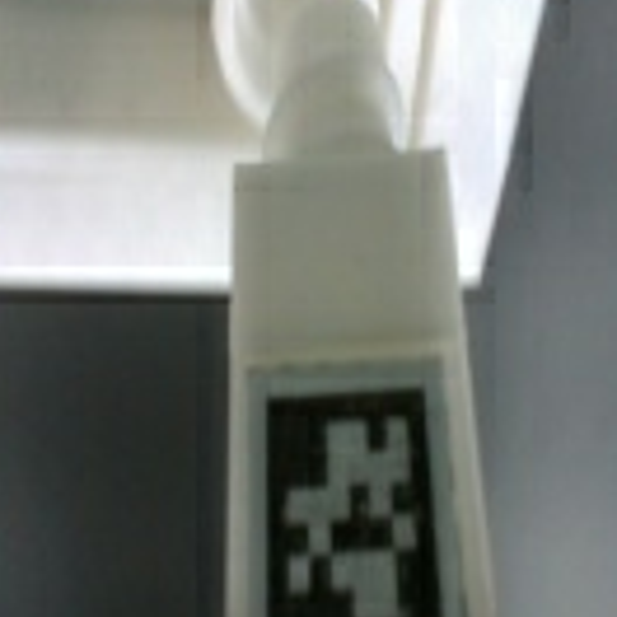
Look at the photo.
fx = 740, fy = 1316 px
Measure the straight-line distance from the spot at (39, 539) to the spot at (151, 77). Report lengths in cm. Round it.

16 cm

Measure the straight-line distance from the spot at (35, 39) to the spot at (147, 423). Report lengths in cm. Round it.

10 cm

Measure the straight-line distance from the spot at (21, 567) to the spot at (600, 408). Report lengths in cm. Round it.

23 cm

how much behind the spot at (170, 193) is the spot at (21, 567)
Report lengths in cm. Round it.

13 cm

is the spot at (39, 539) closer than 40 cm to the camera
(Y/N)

Y

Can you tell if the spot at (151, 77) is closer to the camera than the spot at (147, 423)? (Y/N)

Y

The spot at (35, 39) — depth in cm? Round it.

17 cm

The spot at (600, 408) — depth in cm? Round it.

26 cm

